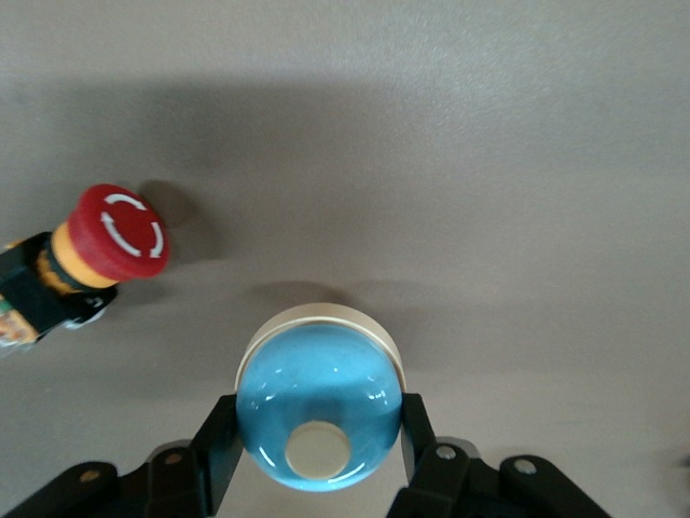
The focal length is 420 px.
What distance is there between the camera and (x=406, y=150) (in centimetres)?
16.2

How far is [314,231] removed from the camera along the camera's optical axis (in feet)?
0.568

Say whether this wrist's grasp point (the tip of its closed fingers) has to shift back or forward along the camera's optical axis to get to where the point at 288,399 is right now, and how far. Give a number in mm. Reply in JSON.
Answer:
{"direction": "back", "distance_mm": 39}

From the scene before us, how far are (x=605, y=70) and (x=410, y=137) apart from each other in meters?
0.075

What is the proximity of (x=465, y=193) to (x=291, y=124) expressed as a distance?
0.242 ft

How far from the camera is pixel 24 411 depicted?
204 mm

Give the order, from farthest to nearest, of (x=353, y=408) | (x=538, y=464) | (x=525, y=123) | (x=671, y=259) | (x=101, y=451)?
(x=101, y=451), (x=671, y=259), (x=525, y=123), (x=353, y=408), (x=538, y=464)

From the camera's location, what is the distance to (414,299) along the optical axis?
0.185m

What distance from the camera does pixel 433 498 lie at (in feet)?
0.289

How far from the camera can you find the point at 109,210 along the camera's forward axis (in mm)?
147

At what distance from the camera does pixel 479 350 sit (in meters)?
0.195

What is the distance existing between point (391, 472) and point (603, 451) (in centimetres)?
11.2

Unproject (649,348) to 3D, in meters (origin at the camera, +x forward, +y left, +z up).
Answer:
(0.195, -0.143, -0.041)

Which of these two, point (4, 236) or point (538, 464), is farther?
point (4, 236)

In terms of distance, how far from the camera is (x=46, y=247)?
15.1cm

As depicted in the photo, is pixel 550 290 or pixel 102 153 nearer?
pixel 102 153

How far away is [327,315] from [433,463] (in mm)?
57

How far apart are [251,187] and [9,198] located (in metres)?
0.098

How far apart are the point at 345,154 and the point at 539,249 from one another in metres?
0.092

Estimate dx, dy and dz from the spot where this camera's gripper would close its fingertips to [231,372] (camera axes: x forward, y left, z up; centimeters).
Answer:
(3.4, 4.4, 0.7)

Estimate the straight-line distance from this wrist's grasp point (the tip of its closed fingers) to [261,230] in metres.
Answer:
0.077

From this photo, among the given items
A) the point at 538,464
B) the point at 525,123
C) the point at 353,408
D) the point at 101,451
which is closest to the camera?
the point at 538,464

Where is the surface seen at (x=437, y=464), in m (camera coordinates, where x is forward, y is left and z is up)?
(0.108, -0.023, -0.053)

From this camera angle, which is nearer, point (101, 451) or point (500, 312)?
point (500, 312)

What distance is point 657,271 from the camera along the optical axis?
18.1 cm

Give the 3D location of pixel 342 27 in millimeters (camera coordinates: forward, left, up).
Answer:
(147, 2, 82)

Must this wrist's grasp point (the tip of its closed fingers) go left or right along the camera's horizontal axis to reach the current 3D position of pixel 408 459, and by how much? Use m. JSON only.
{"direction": "right", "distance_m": 0.030}
